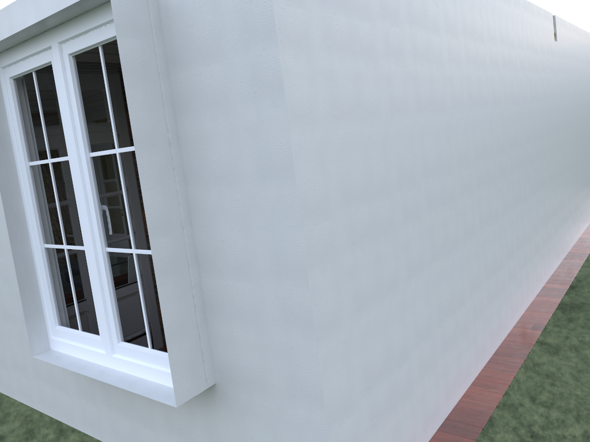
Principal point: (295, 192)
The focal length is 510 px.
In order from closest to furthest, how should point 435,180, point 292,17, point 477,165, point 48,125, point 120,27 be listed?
1. point 292,17
2. point 120,27
3. point 435,180
4. point 477,165
5. point 48,125

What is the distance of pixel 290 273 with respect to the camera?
7.32 ft

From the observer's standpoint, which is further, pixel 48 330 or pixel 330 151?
pixel 48 330

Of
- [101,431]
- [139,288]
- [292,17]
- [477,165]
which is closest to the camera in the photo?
[292,17]

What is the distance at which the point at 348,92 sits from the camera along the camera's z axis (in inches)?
97.7

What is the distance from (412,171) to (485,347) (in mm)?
1769

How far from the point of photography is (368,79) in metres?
2.64

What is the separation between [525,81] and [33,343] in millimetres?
4890

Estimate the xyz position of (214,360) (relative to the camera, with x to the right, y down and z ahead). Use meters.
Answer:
(-0.42, 0.87, 2.65)

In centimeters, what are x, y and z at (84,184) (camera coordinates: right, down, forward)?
(-120, -5, 291)

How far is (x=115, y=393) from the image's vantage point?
131 inches

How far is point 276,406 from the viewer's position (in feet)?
7.94

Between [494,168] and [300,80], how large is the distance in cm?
265

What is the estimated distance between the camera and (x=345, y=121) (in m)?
2.45

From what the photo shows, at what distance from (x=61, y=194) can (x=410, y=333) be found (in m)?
3.13

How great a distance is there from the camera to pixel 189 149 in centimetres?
250

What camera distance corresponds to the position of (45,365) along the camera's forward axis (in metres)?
3.91

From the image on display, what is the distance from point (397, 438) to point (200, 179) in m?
1.74

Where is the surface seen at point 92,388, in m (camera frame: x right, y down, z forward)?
(-1.39, 1.35, 3.51)

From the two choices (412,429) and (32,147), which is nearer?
(412,429)

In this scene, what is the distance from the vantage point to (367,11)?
2.66 metres

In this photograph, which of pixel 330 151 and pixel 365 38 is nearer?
pixel 330 151

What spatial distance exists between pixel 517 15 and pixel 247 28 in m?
3.82
